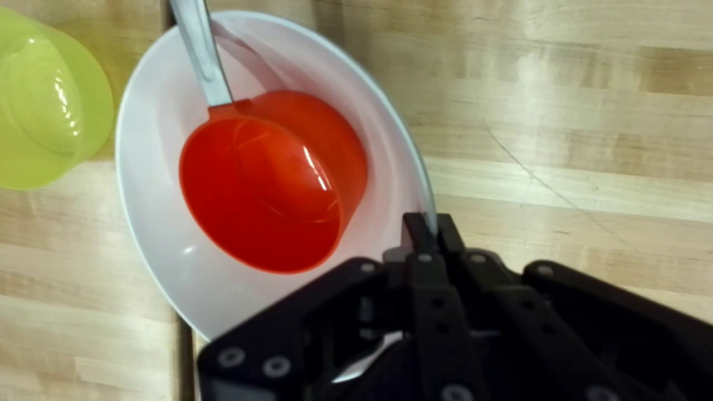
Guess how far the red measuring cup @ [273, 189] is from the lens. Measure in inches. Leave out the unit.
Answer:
9.5
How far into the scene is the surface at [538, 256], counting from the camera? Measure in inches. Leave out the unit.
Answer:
11.6
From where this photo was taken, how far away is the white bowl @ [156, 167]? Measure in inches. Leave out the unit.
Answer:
8.9
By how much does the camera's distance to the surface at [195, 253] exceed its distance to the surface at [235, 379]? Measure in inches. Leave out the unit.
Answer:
6.6
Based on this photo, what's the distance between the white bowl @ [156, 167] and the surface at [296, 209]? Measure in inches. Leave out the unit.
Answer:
3.2
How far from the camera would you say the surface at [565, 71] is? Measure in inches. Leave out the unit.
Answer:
10.1
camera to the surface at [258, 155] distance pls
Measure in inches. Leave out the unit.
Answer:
9.2
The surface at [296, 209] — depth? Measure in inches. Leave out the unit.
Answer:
9.6
